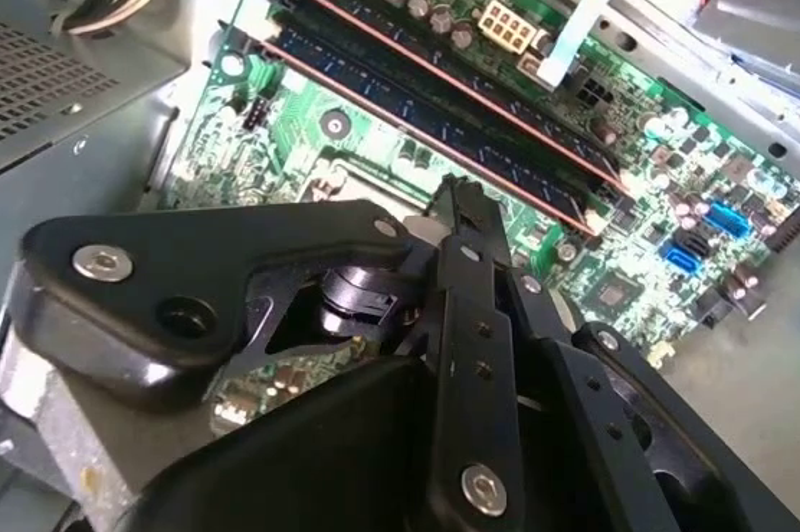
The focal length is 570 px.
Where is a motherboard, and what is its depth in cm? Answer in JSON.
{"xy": [380, 58], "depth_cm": 20.6}
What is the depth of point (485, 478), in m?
0.06
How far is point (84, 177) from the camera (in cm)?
17.6
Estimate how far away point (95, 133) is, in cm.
16.7
